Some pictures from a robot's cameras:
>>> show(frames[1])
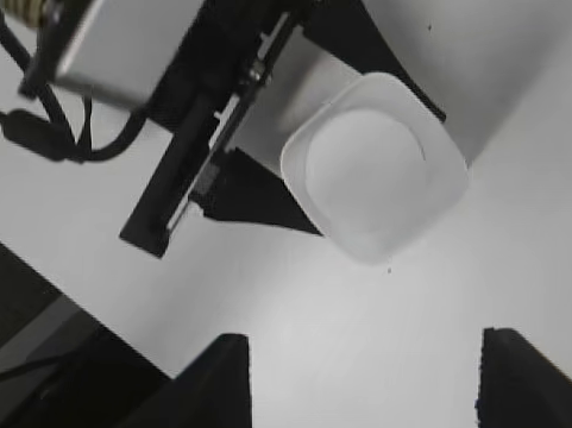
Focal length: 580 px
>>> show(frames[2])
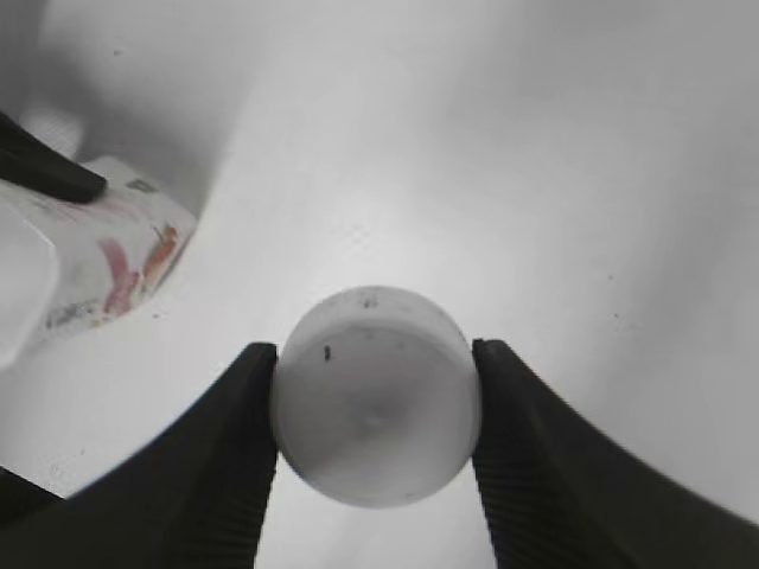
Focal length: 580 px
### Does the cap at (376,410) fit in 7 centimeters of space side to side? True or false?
true

